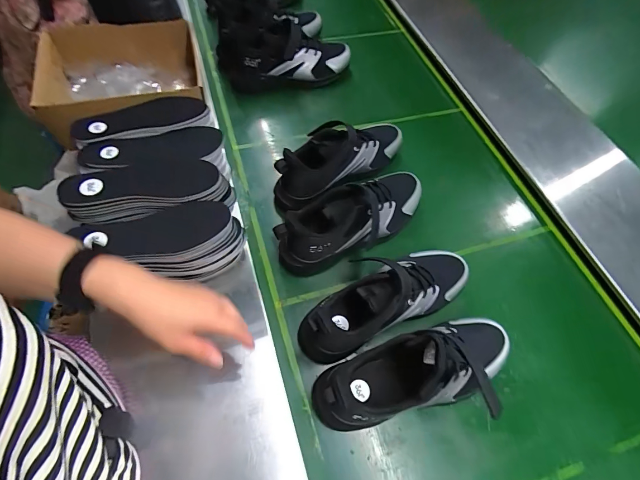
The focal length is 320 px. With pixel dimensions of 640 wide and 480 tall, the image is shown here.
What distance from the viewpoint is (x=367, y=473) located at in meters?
0.414

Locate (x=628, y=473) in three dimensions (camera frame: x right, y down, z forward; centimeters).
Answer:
(41.1, 31.1, 43.0)

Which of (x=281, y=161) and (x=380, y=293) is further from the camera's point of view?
(x=281, y=161)

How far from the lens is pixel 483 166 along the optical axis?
26.69 inches

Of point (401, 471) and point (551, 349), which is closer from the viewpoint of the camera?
point (401, 471)

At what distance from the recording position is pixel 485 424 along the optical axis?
17.67 inches

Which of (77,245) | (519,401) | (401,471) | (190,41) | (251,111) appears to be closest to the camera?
(77,245)

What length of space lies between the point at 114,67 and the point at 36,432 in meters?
0.662

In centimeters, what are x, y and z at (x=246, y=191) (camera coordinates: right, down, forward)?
(-13.7, -9.0, 59.9)

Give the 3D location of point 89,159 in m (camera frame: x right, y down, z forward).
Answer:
(-0.335, -0.117, 0.470)

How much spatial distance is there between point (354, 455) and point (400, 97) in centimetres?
74.3

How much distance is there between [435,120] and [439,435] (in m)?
0.608

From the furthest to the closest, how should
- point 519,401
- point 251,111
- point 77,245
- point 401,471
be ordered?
point 251,111 > point 519,401 > point 401,471 > point 77,245

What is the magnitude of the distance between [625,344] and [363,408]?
471mm

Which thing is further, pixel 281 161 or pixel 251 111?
pixel 251 111

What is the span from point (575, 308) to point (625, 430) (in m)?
0.181

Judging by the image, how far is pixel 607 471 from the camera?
42.9 cm

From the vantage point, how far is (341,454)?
0.424m

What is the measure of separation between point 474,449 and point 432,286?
8.73 inches

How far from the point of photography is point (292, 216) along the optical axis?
456 millimetres

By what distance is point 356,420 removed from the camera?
396 mm

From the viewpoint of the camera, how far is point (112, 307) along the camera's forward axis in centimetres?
29.1

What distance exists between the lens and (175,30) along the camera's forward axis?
0.624 meters
